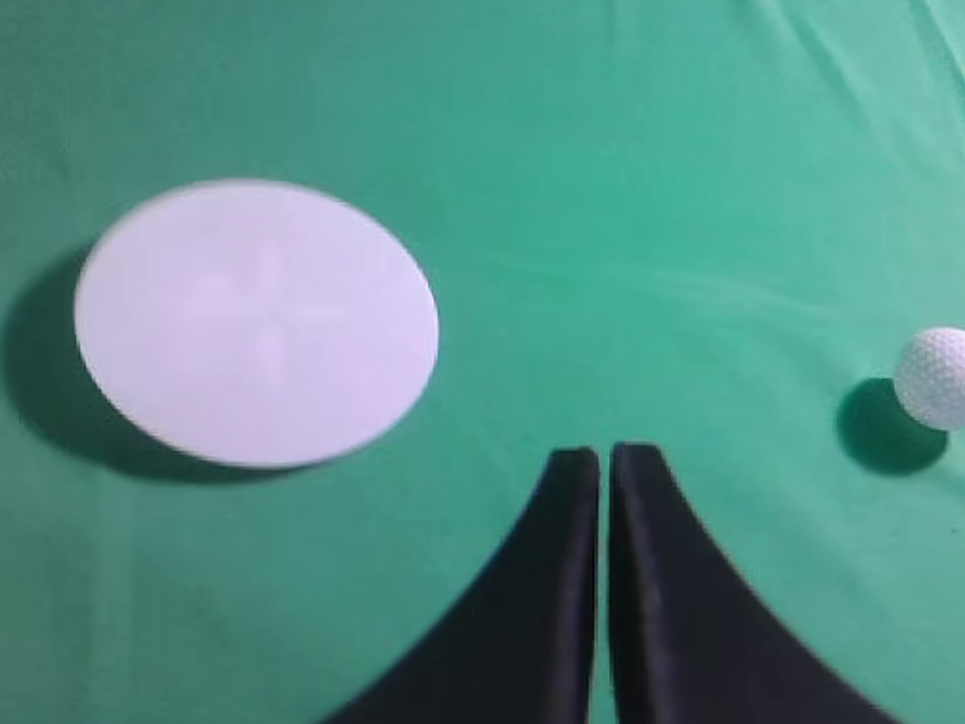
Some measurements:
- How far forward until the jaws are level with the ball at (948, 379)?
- 0.216 metres
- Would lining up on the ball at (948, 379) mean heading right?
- yes
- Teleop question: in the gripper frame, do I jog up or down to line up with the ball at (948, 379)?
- down
